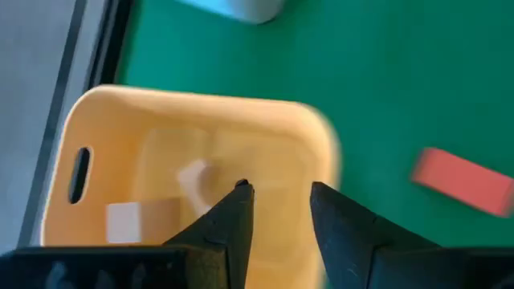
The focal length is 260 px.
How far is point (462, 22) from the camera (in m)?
0.22
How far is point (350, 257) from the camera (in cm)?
7.0
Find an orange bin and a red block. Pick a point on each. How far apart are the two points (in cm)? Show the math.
Orange bin: pixel (265, 140), depth: about 24.0 cm
Red block: pixel (463, 180), depth: about 19.8 cm
Offset across the image: about 15.4 cm
Depth offset = 24.0 - 19.8 = 4.2 cm
Total distance = sqrt(offset across the image^2 + depth offset^2) = sqrt(15.4^2 + 4.2^2) = 16.0 cm
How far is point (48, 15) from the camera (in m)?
1.46
